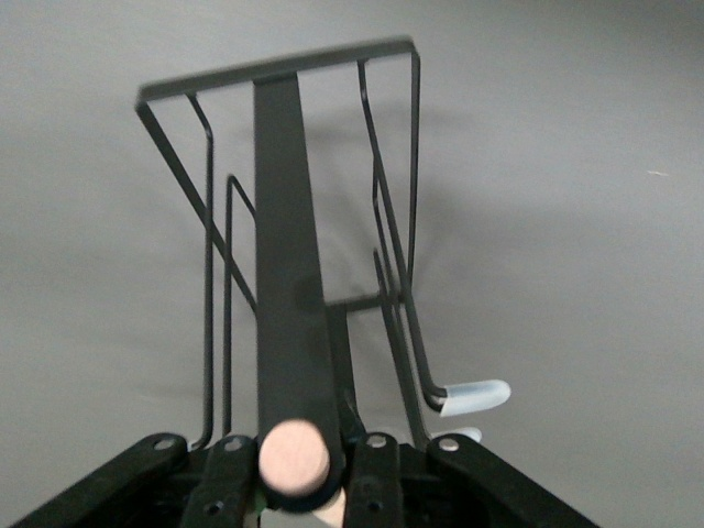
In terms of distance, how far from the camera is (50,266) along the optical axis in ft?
1.161

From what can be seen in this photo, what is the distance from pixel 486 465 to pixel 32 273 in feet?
1.298

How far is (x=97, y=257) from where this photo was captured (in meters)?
0.354

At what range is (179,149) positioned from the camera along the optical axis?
327 millimetres

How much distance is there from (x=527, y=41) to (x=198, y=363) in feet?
1.258

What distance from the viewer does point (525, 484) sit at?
10.1 centimetres

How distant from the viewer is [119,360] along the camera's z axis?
389 mm

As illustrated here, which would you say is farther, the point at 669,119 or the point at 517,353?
the point at 517,353

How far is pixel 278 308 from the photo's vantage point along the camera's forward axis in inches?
5.36

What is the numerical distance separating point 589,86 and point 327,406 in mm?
333

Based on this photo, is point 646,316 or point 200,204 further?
point 646,316

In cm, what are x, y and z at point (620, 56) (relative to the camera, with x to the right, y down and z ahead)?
(20.2, -16.1, 32.1)

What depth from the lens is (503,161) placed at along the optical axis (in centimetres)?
34.4

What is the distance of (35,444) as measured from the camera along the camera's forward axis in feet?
1.366

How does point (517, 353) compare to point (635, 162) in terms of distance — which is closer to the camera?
point (635, 162)

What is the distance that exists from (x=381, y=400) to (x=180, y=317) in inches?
8.05

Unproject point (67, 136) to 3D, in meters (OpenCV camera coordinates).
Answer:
(-0.218, -0.100, 0.319)

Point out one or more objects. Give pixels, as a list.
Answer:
- pale capped peg (475, 392)
